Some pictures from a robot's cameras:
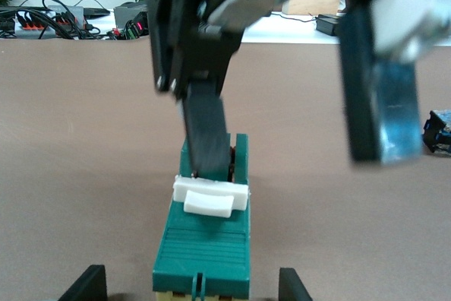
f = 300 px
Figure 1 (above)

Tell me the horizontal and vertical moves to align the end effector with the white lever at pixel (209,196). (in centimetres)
right 1.0 and up 5.1

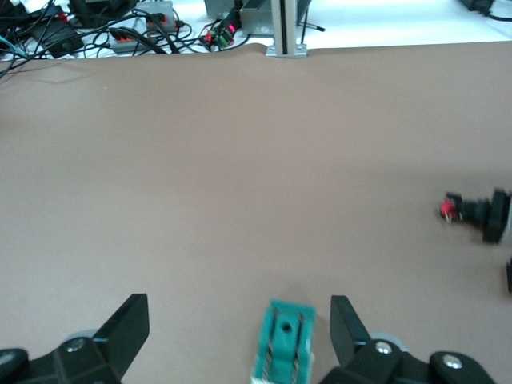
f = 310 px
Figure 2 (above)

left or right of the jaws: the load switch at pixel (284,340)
right

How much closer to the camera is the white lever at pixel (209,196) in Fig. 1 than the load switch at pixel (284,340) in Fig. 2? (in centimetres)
9.2

